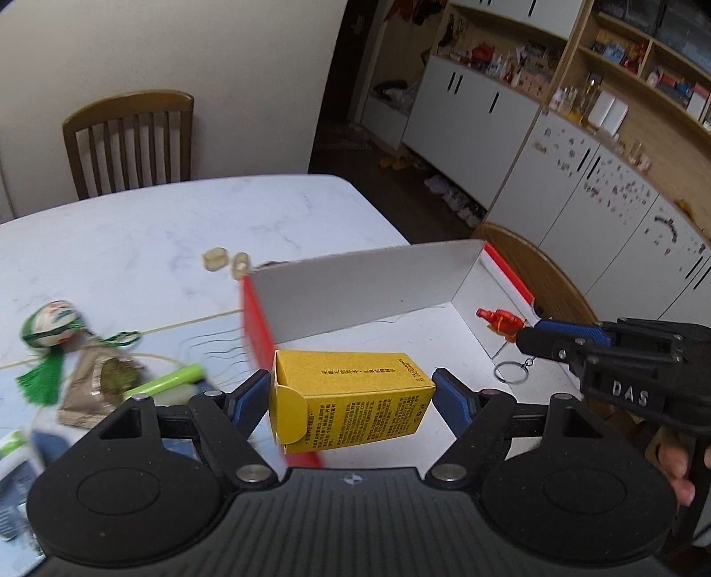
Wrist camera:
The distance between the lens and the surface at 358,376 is 0.13 m.
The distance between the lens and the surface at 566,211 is 1.53 m.
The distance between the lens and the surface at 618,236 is 1.28 m.
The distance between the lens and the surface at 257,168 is 1.26 m.
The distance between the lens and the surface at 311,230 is 0.48 m.
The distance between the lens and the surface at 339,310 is 0.34 m.
